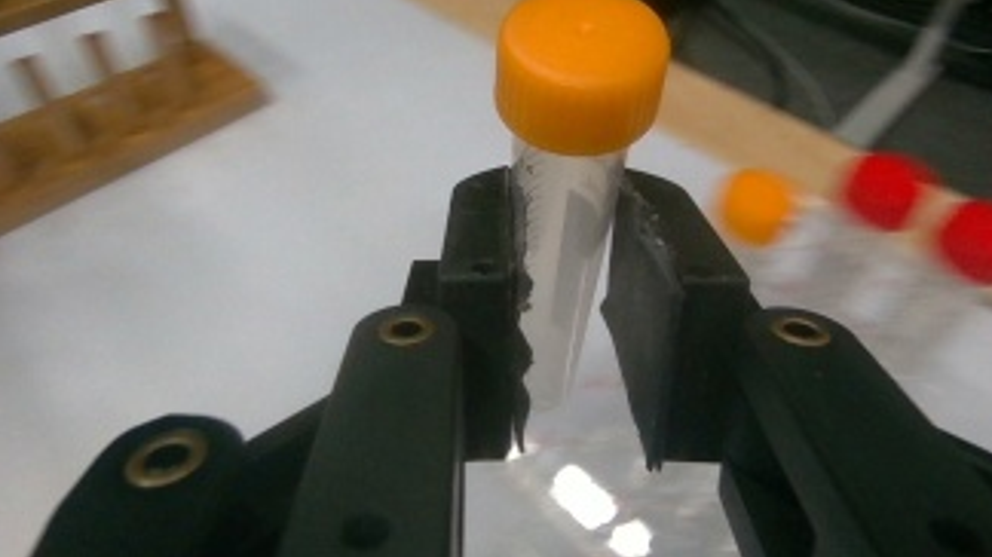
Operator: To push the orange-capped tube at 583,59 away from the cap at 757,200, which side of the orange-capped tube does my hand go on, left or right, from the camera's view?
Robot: right
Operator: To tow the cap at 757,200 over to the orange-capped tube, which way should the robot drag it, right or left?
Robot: left
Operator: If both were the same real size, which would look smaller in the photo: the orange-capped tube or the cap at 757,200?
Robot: the cap
